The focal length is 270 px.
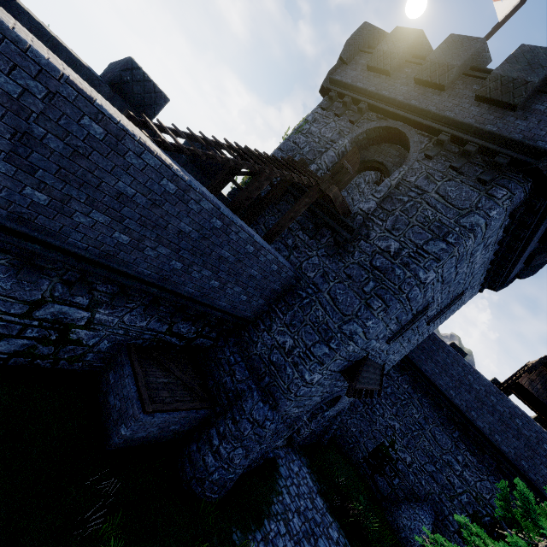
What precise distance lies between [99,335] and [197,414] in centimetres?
394

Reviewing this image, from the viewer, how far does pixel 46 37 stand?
20.0 feet

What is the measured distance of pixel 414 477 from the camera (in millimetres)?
17688

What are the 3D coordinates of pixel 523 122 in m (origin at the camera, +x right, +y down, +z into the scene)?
(7.51, -4.53, 8.22)

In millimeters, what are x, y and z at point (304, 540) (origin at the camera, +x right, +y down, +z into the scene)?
(1164, 9964, 10203)

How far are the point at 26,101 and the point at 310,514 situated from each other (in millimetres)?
15580

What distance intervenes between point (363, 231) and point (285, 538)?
440 inches

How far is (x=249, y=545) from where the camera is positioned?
8.23 metres

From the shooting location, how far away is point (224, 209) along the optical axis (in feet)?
22.1

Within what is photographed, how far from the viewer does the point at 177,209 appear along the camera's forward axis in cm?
604

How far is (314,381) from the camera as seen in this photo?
9.38 meters

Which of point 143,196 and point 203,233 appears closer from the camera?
point 143,196

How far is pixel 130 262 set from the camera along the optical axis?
247 inches

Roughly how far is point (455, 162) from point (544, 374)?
17.1 meters

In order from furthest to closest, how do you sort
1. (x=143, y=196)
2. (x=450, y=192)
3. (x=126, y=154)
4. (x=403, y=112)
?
(x=403, y=112) → (x=450, y=192) → (x=143, y=196) → (x=126, y=154)

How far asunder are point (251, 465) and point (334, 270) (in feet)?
26.5

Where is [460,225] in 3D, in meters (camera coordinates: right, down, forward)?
(5.80, -1.50, 8.50)

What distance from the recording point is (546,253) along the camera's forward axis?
41.9 feet

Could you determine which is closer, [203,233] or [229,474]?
[203,233]

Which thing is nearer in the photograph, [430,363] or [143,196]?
[143,196]

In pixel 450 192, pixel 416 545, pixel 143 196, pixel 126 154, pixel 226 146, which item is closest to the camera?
pixel 126 154

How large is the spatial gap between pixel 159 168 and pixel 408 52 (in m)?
11.9

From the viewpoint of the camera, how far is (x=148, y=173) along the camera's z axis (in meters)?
5.23
